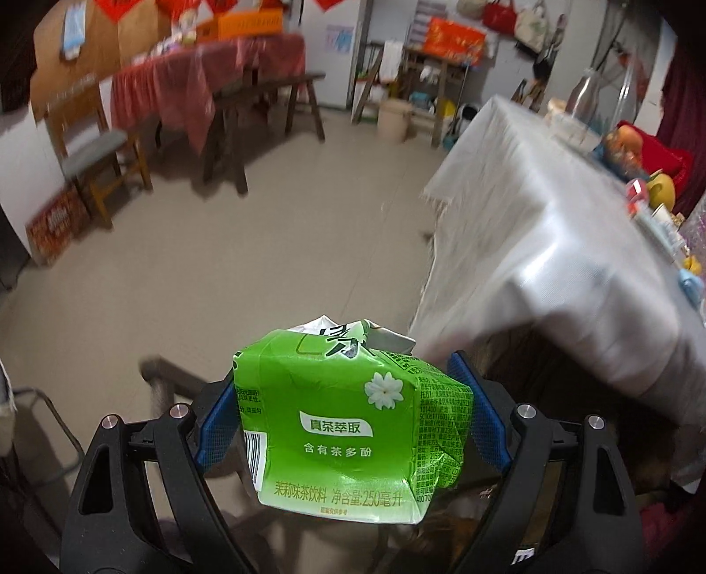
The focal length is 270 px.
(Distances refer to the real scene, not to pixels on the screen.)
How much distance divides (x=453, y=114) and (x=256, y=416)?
2435mm

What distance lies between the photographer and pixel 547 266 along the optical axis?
131 mm

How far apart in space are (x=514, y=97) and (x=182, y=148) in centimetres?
277.9

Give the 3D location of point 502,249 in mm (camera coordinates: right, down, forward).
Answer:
(127, -29, 206)

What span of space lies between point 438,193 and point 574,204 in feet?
2.612

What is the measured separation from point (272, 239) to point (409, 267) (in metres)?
0.566

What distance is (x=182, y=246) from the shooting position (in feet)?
3.237

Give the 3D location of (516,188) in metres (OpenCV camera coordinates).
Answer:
(0.158, -0.091, 0.216)

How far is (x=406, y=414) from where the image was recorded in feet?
0.254

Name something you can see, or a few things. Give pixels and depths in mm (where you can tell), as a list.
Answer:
- chair (97, 159)
- pale cloth (551, 228): 144 mm
- red-clothed table (199, 88): 748 mm
- crumpled green tea carton (348, 419): 79 mm

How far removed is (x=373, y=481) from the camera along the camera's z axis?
7.4cm

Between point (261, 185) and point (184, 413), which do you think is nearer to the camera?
point (184, 413)

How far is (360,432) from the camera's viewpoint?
7.8 centimetres

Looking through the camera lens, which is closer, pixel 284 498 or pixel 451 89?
pixel 284 498

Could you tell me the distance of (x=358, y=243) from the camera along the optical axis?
3.653 ft

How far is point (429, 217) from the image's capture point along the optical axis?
1.292 m

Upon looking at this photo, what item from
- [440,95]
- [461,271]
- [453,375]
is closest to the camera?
[453,375]

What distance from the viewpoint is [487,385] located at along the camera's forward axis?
8.5cm
